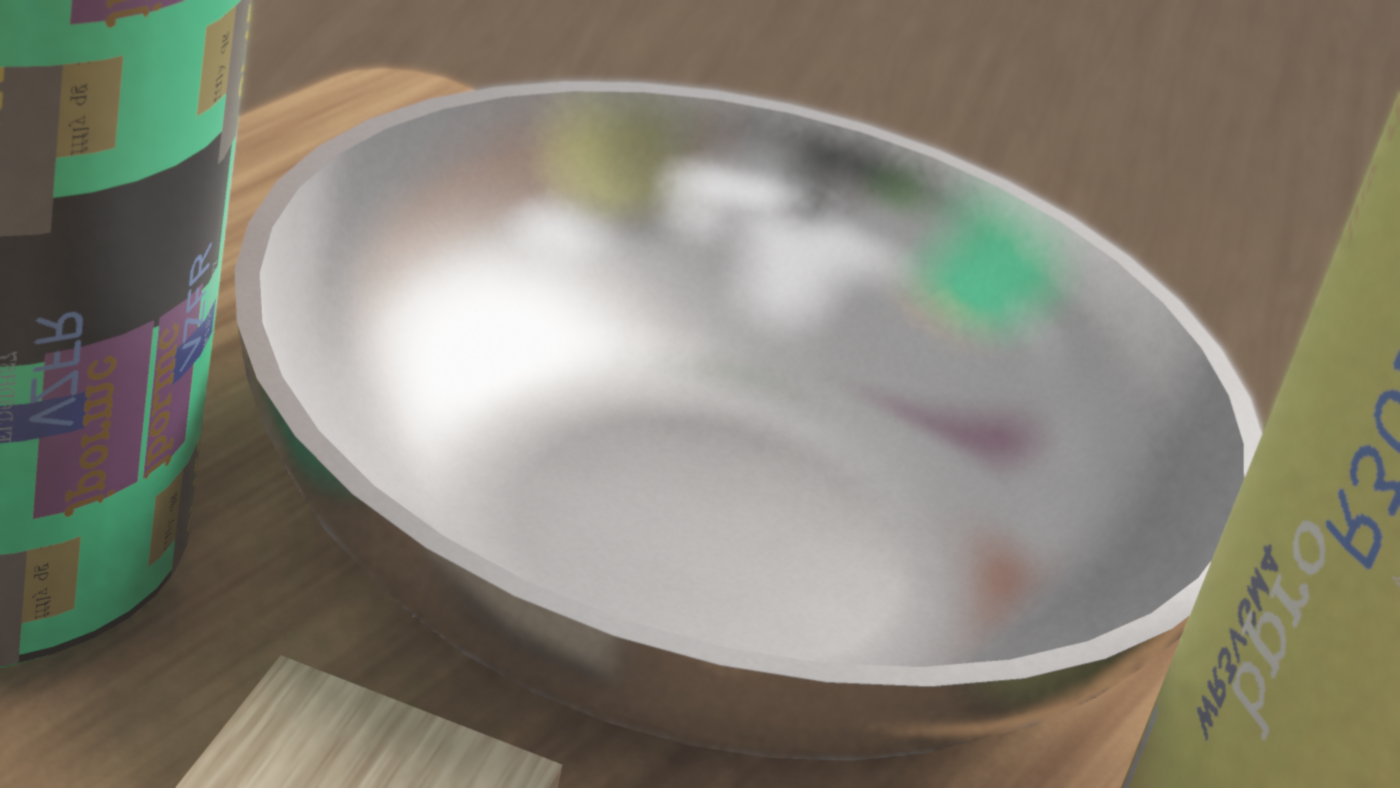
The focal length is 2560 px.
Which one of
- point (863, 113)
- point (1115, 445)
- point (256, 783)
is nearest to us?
point (256, 783)

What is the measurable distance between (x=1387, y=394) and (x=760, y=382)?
14.5 cm

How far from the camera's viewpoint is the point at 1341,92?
2350mm

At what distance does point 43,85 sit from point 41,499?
0.167 feet

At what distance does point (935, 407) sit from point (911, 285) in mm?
19

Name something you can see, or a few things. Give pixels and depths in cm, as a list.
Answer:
- bowl (738, 415): 36.0 cm

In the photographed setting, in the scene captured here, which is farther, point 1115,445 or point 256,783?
point 1115,445

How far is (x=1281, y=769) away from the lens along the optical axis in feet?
0.82

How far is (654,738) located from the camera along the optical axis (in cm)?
30.7

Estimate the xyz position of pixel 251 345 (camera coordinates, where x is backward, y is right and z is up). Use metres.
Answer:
(-0.294, -0.052, 0.006)

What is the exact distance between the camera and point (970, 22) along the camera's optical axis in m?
2.31

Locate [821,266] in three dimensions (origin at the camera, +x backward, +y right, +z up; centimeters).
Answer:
(-37.3, 1.8, 1.9)

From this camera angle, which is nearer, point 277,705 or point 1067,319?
point 277,705

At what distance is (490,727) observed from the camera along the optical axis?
0.992 ft

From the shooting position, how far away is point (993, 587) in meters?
0.34

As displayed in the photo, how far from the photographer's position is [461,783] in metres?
0.27

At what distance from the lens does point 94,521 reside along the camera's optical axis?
282 millimetres

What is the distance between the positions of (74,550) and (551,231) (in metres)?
0.10
